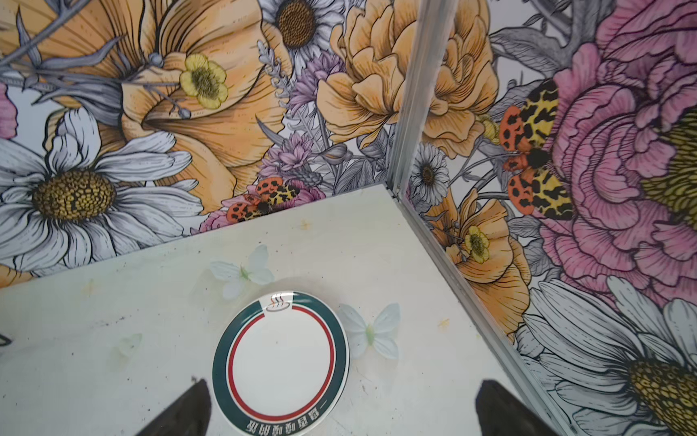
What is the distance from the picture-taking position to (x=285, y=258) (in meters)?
0.497

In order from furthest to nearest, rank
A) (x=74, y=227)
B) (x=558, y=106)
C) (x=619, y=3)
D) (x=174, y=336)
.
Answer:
(x=74, y=227) > (x=174, y=336) > (x=558, y=106) > (x=619, y=3)

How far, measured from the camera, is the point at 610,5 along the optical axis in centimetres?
26.9

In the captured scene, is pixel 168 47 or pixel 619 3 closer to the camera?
pixel 619 3

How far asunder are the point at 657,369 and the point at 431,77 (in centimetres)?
46.9

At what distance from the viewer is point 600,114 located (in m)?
0.290

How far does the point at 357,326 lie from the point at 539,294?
275 millimetres

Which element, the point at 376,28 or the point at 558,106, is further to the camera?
the point at 376,28

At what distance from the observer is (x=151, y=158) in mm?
412

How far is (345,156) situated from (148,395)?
489 mm

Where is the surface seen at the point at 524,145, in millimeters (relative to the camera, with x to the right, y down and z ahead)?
(232, -88, 371)

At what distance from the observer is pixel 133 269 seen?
1.541ft

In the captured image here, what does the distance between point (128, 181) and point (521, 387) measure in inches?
26.18

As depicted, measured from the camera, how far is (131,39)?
12.74 inches

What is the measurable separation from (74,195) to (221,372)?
329 millimetres

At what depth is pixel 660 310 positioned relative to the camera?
27.5 cm

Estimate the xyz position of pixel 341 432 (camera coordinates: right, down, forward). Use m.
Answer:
(-0.009, 0.264, 0.336)

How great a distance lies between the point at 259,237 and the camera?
52.5cm

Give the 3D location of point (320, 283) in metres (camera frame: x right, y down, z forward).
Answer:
(-0.049, 0.110, 0.469)

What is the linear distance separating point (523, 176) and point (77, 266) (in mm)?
742

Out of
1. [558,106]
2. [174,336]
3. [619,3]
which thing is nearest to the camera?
[619,3]

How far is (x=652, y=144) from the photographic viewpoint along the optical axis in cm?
25.8

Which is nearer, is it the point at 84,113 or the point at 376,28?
the point at 84,113
